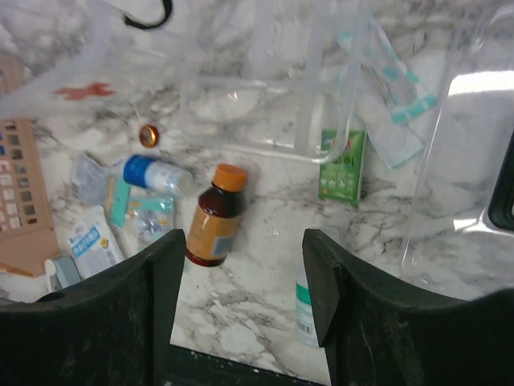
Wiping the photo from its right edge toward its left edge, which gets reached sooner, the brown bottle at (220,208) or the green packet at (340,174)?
the green packet
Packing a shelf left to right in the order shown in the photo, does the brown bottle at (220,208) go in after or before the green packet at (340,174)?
before
